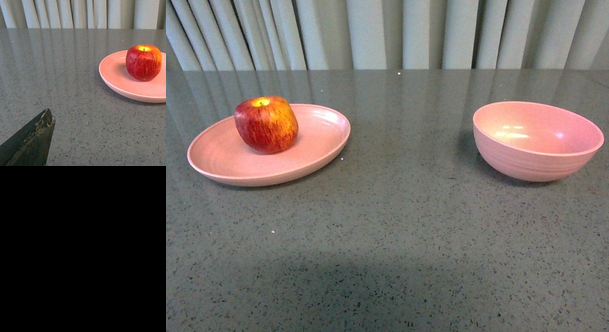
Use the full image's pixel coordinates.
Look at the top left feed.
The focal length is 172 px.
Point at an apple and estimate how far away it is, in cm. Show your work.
Location: (143, 62)
Endpoints: (125, 63), (161, 63)
Span in pixels = 161 − 125 = 36 px
Actual span ≈ 6.8 cm
Depth = focal length × actual span / span in pixels = 172 × 6.8 / 36 = 32.5 cm
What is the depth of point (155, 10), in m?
0.681
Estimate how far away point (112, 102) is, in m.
0.295
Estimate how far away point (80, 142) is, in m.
0.223
